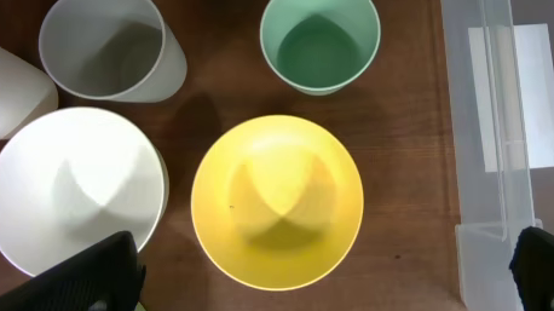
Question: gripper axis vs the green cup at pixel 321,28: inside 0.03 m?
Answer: yes

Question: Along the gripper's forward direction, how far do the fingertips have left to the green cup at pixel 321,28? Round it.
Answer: 0.26 m

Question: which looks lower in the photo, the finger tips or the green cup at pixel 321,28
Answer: the finger tips

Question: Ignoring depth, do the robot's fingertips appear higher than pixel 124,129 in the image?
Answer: no

